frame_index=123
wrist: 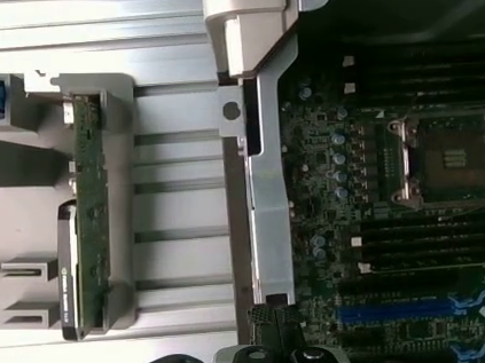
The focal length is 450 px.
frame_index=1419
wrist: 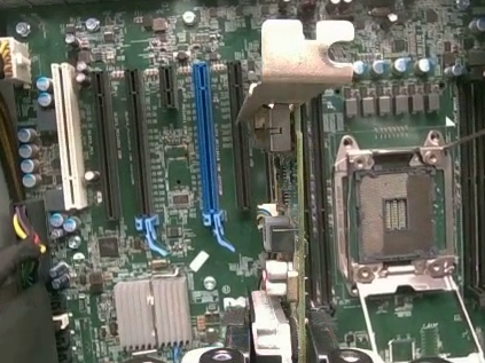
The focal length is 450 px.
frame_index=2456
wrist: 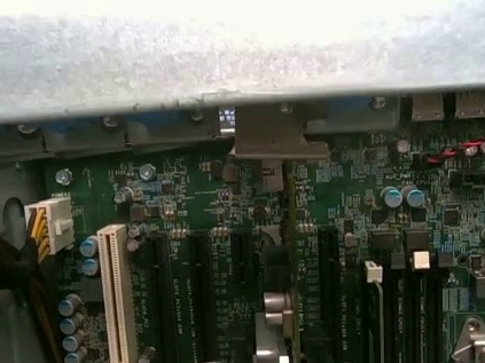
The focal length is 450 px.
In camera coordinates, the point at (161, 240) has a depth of 21 centimeters.
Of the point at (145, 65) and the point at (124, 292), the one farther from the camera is the point at (124, 292).
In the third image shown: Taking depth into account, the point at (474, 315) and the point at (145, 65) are 21 centimeters apart.
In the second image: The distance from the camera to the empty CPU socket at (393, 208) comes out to 28 centimeters.
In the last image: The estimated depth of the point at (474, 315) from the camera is 21 centimeters.
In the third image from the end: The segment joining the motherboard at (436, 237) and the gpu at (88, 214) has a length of 26 centimeters.
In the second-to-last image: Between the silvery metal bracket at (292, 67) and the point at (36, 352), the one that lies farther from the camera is the point at (36, 352).
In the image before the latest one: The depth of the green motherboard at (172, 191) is 28 centimeters.
